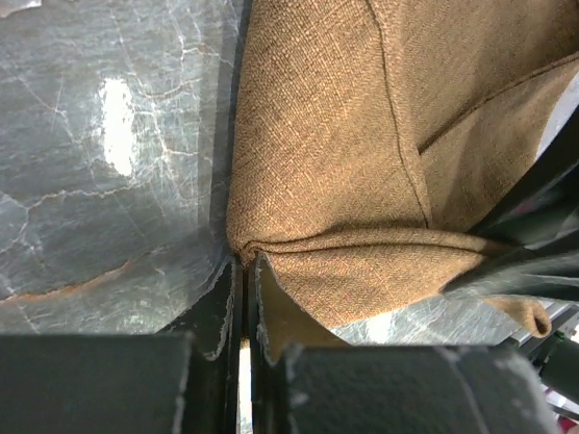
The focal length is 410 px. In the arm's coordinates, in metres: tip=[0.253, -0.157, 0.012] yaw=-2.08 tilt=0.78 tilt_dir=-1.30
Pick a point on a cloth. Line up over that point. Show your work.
Cloth: pixel (402, 85)
Going straight down, the gripper lands at: (239, 259)
Offset right in the picture ≈ 0.061 m
Offset up in the picture ≈ 0.061 m
Picture right, in the arm's axes = (cos(yaw), sin(yaw)) = (cos(-2.08), sin(-2.08)) = (-0.487, -0.873)
Picture up, in the arm's axes = (-sin(yaw), cos(yaw)) = (0.873, -0.487)
Move = offset right × picture right + offset up × picture up = 0.061 × (-0.487, -0.873) + 0.061 × (0.873, -0.487) = (0.024, -0.083) m
Goal = tip + move = (0.253, -0.157) + (0.024, -0.083) = (0.277, -0.240) m
Distance to move = √(0.024² + (-0.083)²) = 0.086 m
Lined up before the move (within 0.02 m)? 0.086 ≥ 0.02, so no
